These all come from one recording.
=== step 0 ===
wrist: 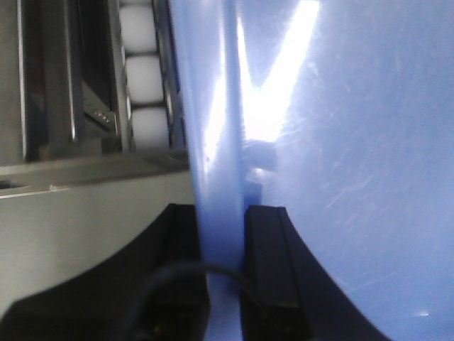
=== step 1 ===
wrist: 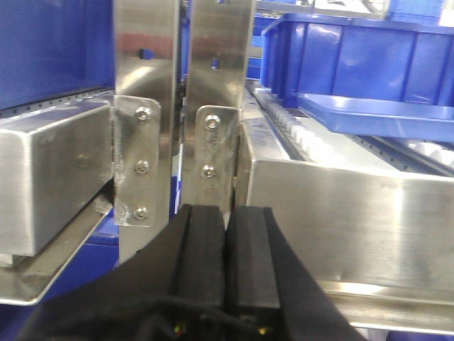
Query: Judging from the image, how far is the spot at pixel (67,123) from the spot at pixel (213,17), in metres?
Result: 0.131 meters
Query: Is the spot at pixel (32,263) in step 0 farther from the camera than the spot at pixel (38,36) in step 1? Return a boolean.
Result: true
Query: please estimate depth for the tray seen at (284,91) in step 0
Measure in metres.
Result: 0.147 meters
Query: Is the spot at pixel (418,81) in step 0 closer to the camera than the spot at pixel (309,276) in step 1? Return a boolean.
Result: false
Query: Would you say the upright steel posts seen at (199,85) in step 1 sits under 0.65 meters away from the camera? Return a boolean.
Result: true
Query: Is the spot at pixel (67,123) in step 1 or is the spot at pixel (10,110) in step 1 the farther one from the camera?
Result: the spot at pixel (10,110) in step 1
